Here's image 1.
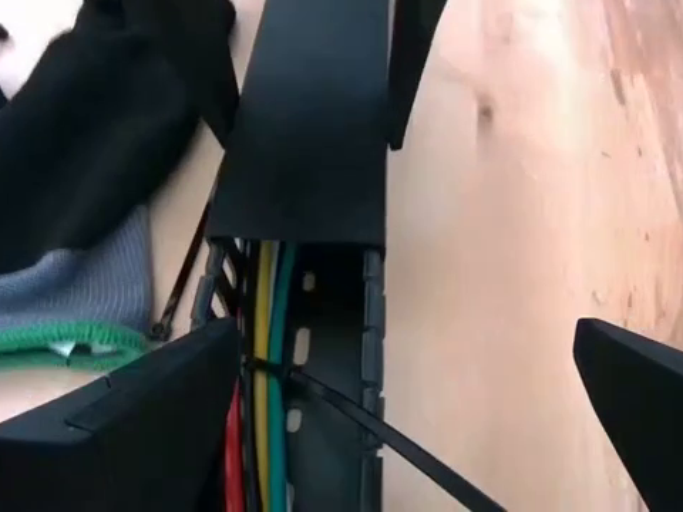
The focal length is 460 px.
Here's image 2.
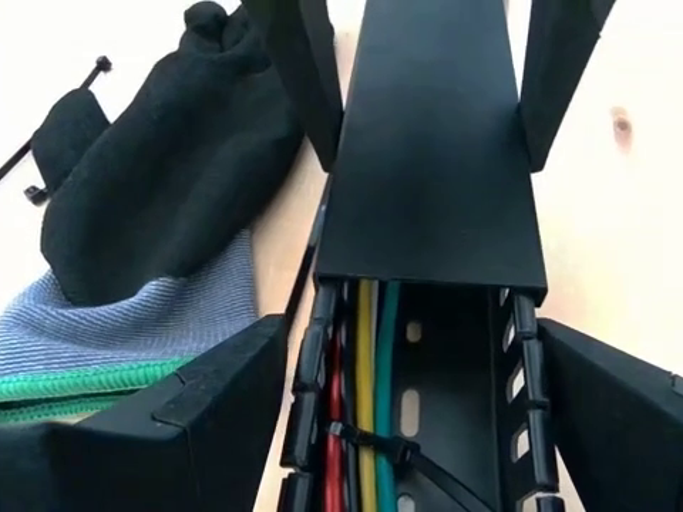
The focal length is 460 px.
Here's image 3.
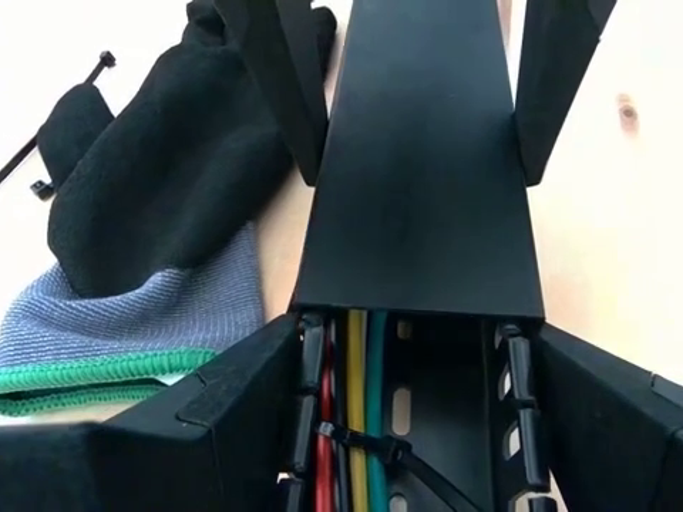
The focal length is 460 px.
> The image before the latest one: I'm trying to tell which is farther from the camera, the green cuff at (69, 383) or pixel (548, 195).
pixel (548, 195)
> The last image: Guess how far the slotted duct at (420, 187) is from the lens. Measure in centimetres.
10.8
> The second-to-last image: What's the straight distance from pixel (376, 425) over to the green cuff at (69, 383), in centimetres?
7.8
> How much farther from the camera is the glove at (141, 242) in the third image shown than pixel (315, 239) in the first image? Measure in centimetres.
3.0
